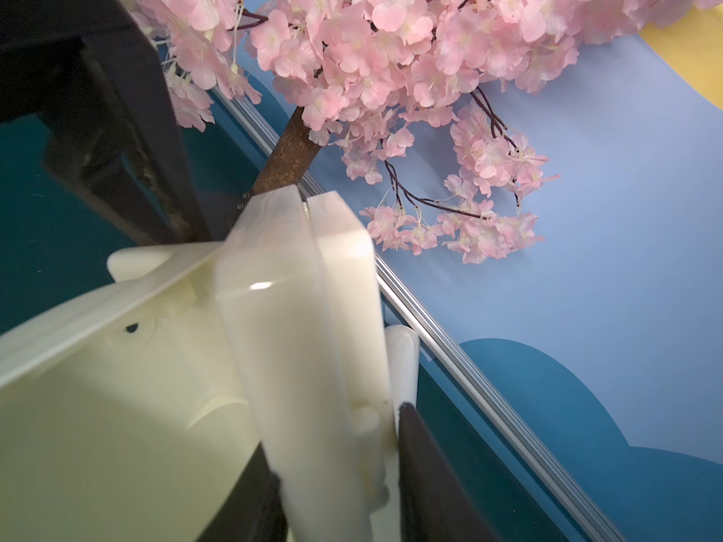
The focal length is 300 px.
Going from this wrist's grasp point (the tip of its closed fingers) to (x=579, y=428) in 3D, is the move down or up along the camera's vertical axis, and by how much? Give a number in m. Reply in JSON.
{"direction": "down", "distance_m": 0.183}

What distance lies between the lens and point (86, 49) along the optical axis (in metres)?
0.068

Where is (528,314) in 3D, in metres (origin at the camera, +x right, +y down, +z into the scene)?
(0.254, 0.060, 0.490)

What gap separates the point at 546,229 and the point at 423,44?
308 millimetres

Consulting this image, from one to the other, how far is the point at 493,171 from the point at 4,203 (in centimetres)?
54.1

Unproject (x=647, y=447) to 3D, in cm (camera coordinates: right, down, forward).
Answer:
(40.9, 23.6, 48.1)

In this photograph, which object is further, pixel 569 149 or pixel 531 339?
pixel 531 339

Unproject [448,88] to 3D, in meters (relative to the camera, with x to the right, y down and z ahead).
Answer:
(0.073, -0.144, 0.257)

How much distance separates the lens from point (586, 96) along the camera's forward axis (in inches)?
14.74

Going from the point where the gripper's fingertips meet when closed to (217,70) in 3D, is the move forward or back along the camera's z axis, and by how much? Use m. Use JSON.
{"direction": "forward", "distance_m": 0.086}

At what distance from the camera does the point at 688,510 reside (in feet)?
1.585

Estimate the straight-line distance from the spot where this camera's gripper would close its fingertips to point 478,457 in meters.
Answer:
0.575

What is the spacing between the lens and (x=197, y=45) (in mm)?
169

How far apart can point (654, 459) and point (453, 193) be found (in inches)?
18.17

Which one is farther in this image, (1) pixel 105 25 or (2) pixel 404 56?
(2) pixel 404 56

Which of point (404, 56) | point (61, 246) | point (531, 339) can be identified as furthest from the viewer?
point (531, 339)

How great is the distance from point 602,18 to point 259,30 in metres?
0.259

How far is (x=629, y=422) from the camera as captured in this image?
1.578ft

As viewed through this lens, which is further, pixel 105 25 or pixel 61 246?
pixel 61 246

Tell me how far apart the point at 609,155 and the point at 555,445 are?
42.6 cm

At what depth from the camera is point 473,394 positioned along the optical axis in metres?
0.538

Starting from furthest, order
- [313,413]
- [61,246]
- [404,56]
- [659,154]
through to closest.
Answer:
[659,154]
[61,246]
[404,56]
[313,413]

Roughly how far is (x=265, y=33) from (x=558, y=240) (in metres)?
0.426

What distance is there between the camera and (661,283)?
409 millimetres

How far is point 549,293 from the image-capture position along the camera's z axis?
1.532 feet

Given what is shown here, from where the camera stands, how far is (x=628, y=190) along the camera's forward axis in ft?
1.279

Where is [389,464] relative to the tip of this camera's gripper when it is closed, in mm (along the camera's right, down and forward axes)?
(14, 1, -14)
